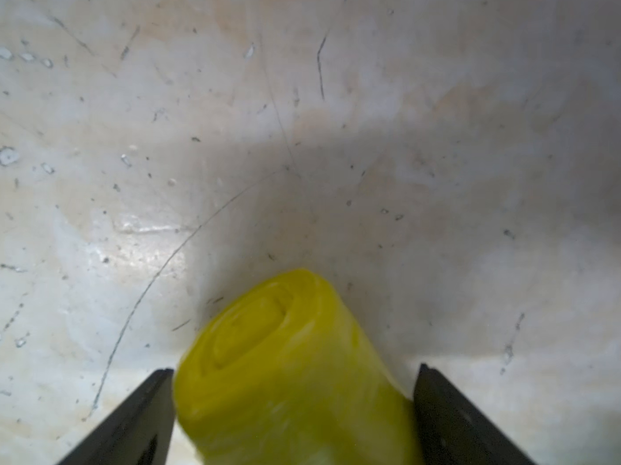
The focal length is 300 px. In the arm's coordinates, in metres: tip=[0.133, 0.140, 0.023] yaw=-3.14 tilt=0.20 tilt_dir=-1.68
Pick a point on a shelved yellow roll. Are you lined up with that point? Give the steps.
Shelved yellow roll: pixel (295, 415)
Spot straight below the gripper: (289, 385)
Error right in the image ≈ 0.001 m
Error up in the image ≈ 0.012 m, ignoring height (the point only appears below the landing spot because of the viewpoint)
Image right, in the arm's axes = (cos(yaw), sin(yaw)) = (cos(-3.14), sin(-3.14)) = (-1.000, -0.002)
Image up, in the arm's axes = (-sin(yaw), cos(yaw)) = (0.002, -1.000)
Move = error right * image right + error up * image up = 0.001 * (-1.000, -0.002) + 0.012 * (0.002, -1.000) = (-0.001, -0.012) m
Goal = tip + move = (0.133, 0.140) + (-0.001, -0.012) = (0.132, 0.128) m
Distance to move = sqrt((-0.001)^2 + (-0.012)^2) = 0.012 m
Lined up (within 0.02 m)? 0.012 < 0.02, so yes
